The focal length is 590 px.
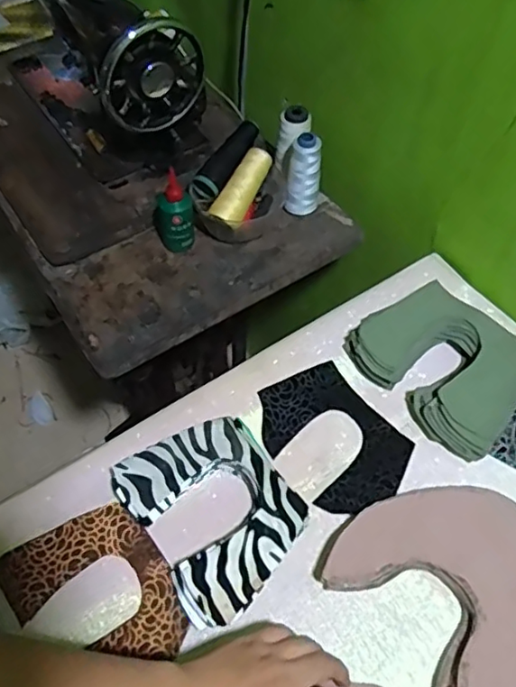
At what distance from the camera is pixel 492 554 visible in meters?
0.535

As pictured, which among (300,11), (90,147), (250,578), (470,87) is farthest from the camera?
(90,147)

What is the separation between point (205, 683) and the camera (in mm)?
417

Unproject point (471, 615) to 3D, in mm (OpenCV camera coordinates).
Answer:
(171, 218, 510)

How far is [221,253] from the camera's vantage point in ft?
2.453

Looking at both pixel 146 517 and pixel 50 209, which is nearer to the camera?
pixel 146 517

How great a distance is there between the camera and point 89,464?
0.583 m

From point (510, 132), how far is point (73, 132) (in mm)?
594

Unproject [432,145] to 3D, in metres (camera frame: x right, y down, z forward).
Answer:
(0.202, -0.231, 0.683)

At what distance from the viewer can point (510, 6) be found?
20.21 inches

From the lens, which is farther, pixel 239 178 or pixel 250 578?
pixel 239 178

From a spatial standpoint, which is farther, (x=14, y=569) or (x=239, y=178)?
(x=239, y=178)

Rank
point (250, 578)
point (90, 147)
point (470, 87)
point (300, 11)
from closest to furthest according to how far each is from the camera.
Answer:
point (250, 578), point (470, 87), point (300, 11), point (90, 147)

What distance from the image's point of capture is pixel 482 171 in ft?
2.064

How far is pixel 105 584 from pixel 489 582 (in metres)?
0.326

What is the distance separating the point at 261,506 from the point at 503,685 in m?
0.222

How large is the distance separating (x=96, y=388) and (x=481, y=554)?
1.057 m

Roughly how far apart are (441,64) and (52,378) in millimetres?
1169

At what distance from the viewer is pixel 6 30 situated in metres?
0.977

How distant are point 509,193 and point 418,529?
34.7 cm

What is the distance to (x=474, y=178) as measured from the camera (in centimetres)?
64.5

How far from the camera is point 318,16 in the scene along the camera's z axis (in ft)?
2.302

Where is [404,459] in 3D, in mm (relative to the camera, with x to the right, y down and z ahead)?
(142, 111, 600)
